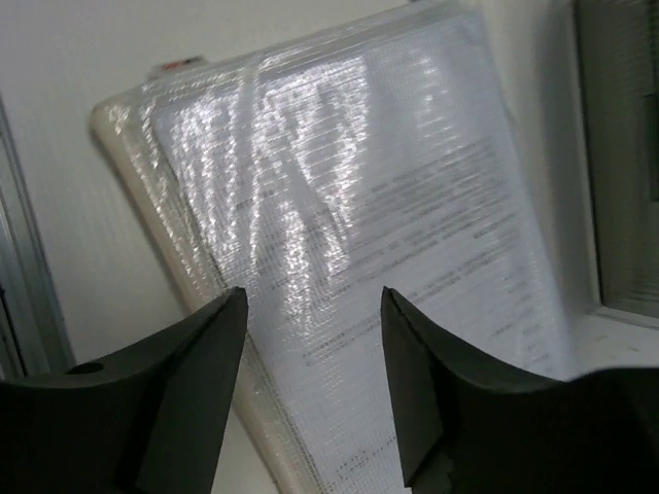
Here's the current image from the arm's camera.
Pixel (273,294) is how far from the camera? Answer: About 239 mm from the camera.
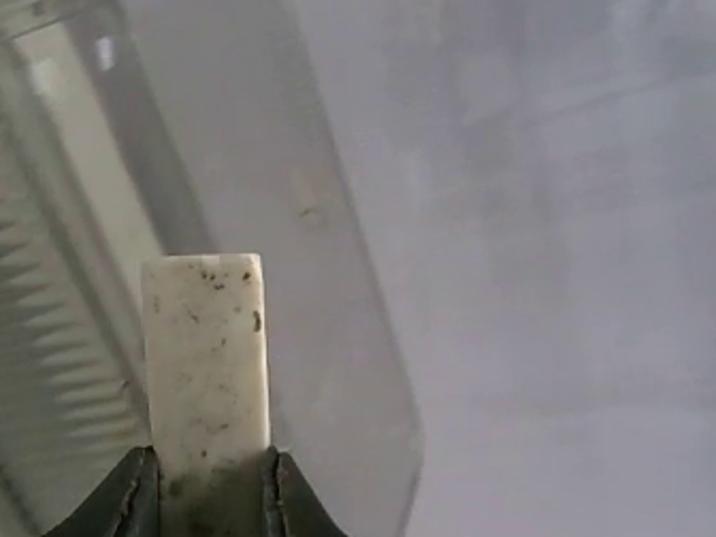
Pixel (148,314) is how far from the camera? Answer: About 134 mm from the camera.
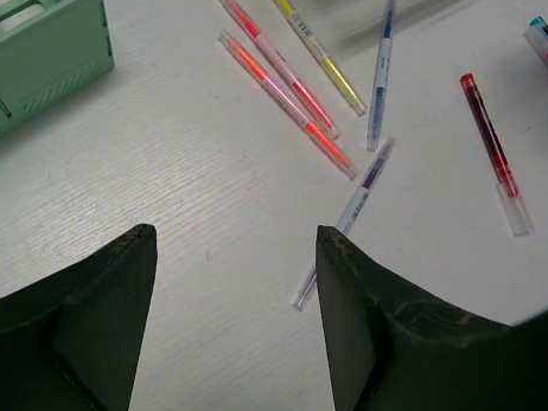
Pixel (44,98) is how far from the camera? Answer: About 308 mm from the camera.
